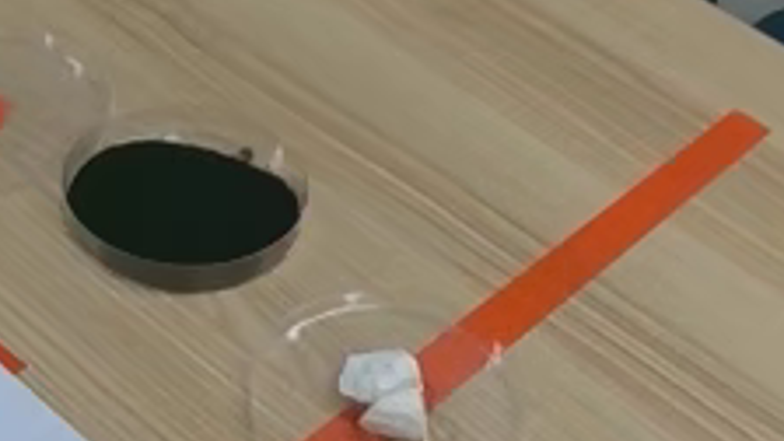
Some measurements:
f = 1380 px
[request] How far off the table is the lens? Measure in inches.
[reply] ~13.8 inches.
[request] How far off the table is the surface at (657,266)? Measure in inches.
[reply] ~0.0 inches.
